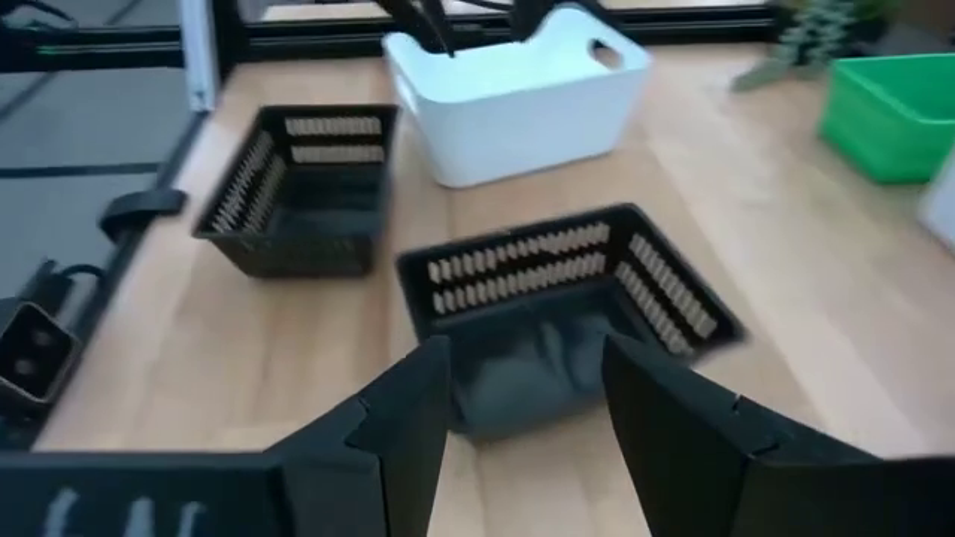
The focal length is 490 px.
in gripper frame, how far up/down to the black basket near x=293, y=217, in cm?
down: 3.7
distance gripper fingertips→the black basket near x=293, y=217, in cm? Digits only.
31.3
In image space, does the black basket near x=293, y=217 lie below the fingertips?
no
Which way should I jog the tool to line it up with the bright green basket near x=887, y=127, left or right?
right
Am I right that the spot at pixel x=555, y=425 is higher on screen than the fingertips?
no
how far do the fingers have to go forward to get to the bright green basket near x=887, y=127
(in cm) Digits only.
30.4
